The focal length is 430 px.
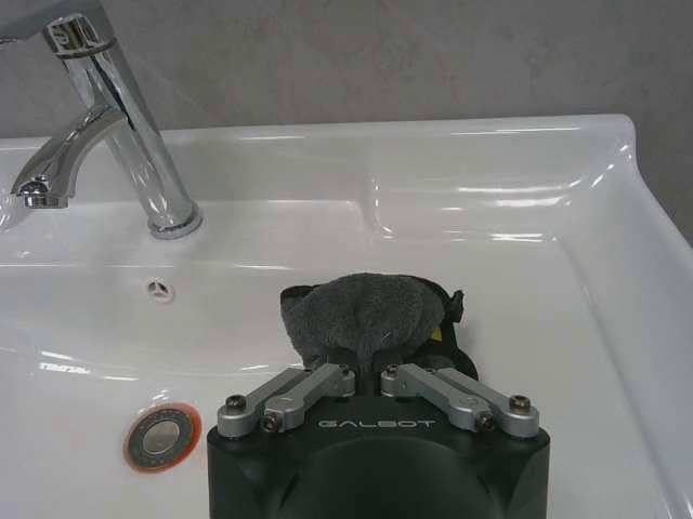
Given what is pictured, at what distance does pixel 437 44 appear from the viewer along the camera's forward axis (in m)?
0.318

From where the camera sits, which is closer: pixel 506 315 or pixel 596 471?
pixel 596 471

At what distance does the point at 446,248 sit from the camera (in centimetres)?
34.7

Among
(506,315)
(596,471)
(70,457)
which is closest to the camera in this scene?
(596,471)

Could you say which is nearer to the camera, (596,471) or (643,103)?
(596,471)

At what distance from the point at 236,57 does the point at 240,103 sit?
38 millimetres

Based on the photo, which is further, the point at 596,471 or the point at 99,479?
the point at 99,479

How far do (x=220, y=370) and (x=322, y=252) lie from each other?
0.142 metres

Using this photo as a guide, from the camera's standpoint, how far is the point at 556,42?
1.006ft

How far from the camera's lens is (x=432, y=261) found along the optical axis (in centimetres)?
34.2

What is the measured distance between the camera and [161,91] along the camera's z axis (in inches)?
14.65

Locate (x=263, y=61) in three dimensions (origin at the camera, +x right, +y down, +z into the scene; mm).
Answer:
(-63, -165, 343)

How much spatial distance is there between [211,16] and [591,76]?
0.295 meters

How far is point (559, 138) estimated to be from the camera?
0.335 metres

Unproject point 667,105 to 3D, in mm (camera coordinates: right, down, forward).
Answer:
(253, -122, 325)

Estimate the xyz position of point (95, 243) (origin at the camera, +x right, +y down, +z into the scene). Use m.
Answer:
(-0.228, -0.018, 0.391)

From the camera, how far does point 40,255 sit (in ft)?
1.273

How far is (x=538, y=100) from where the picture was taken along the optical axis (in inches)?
13.19

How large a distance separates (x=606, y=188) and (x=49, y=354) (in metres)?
0.506

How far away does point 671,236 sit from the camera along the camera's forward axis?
27.8 cm

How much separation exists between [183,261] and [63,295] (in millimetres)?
120

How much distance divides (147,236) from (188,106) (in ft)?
0.406

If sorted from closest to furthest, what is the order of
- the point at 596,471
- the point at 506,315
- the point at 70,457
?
1. the point at 596,471
2. the point at 506,315
3. the point at 70,457
